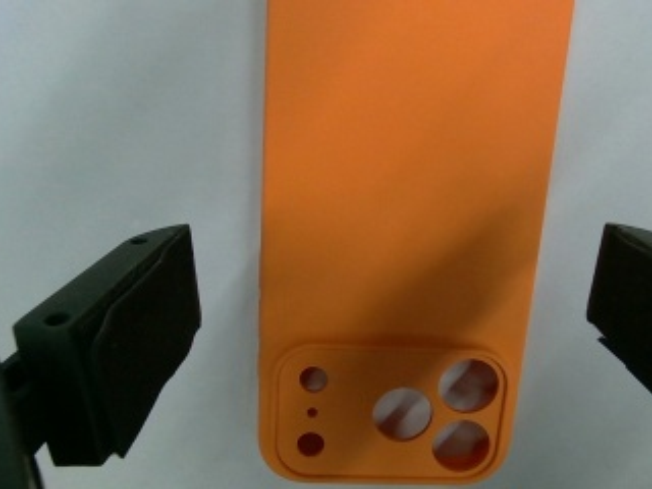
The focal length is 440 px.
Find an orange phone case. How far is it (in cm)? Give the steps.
Pixel: (408, 235)
Endpoints: (263, 237), (538, 243)
Apparent size = √((538 - 263)² + (243 - 237)²) = 275 px
Real size ≈ 7.4 cm
Distance from the camera = focal length · real size / apparent size = 440 · 7.4 / 275 = 11.8 cm
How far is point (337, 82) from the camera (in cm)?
11.0
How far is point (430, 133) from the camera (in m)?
0.113
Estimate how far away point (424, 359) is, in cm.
12.3
